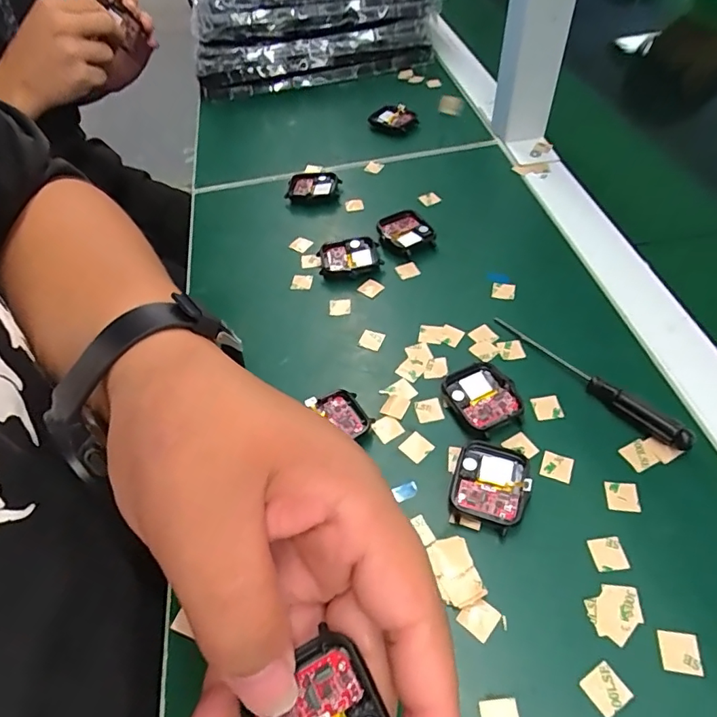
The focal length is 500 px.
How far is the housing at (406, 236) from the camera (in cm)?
40.1
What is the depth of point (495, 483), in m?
0.260
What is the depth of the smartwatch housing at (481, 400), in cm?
29.9
